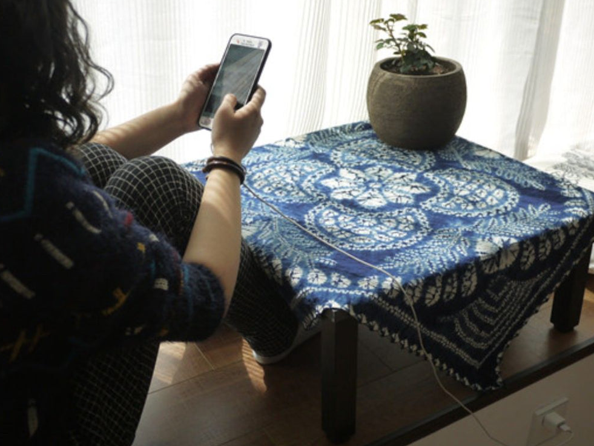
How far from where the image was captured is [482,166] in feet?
3.93

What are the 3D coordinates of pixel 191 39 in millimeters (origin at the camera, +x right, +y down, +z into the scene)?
(-188, -328, 1301)

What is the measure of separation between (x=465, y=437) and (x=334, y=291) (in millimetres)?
388

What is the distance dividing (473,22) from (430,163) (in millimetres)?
561

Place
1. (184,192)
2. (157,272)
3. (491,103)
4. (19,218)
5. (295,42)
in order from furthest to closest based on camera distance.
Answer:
(491,103)
(295,42)
(184,192)
(157,272)
(19,218)

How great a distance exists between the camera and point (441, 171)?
118 cm

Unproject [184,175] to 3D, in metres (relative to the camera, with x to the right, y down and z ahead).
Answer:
(-0.13, -0.06, 0.88)

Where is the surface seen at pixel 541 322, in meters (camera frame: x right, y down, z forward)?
(0.42, 0.17, 1.25)

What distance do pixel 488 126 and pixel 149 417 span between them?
109cm

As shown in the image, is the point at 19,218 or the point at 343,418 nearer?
the point at 19,218

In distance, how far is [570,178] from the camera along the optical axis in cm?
153

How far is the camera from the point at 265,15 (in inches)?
53.4

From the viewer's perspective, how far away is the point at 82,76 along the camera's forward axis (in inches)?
25.1

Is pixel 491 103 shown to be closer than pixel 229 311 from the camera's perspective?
No

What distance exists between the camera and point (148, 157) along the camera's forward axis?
86cm

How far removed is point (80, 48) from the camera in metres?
0.64

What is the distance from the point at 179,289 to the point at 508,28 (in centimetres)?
124

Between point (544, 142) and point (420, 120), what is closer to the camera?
point (420, 120)

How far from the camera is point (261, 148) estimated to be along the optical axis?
1.26m

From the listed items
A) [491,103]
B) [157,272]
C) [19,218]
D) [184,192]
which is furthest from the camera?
[491,103]

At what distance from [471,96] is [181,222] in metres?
1.05

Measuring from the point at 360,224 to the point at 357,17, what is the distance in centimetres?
58

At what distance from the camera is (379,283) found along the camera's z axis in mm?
870
